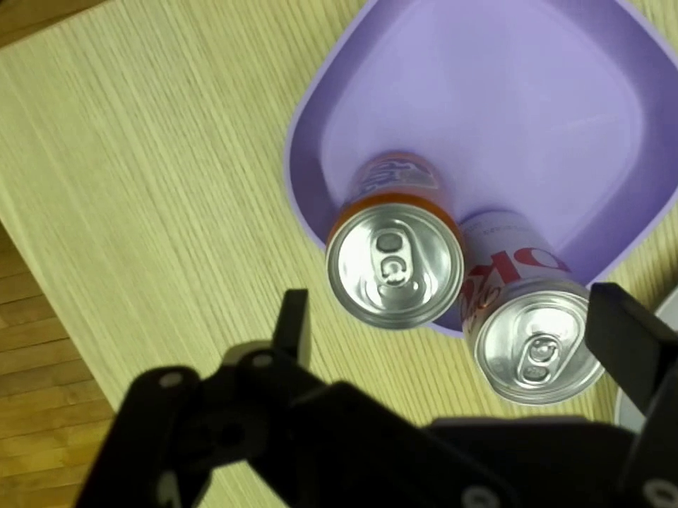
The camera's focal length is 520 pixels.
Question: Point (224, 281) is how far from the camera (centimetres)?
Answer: 33.4cm

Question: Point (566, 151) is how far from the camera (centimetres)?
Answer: 28.2cm

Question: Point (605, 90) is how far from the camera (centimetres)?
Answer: 26.8cm

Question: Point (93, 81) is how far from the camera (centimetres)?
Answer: 30.0cm

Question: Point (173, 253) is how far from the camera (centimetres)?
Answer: 33.1cm

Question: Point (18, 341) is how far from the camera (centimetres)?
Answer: 121.8cm

